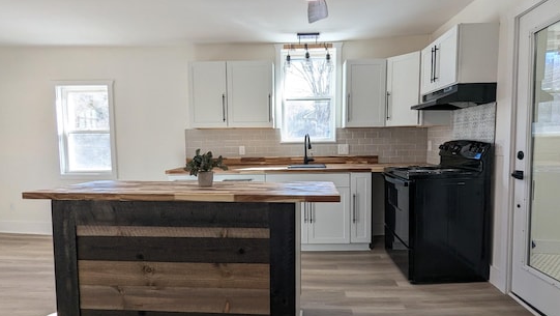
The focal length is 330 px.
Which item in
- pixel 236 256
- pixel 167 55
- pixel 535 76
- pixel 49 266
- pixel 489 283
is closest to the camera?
pixel 236 256

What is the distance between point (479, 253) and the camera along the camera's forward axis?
2751 mm

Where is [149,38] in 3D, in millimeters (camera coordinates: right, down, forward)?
(-1571, -1435, 4106)

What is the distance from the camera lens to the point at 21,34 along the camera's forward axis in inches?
157

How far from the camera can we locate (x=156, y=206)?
5.95 feet

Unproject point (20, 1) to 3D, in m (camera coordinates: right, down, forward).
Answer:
(-2.30, -1.38, 3.06)

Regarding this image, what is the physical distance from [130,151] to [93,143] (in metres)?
0.56

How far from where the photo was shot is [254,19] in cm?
346

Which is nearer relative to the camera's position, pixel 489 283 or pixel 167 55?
pixel 489 283

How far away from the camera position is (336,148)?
13.9 ft

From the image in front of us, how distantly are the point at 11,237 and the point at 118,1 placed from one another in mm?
3470

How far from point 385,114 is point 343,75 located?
0.71 metres

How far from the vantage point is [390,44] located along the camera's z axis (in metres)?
4.13

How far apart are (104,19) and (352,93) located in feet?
9.04

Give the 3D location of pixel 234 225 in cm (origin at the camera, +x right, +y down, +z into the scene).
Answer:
(-24, 36, 176)

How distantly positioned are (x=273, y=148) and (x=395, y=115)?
1.55 meters

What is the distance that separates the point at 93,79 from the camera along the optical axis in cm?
448

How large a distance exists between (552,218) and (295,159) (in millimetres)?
2686

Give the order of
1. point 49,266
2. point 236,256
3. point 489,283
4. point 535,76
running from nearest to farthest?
point 236,256 → point 535,76 → point 489,283 → point 49,266

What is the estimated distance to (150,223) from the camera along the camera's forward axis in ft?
5.98

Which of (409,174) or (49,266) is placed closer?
(409,174)

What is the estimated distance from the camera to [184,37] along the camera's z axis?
13.4 ft
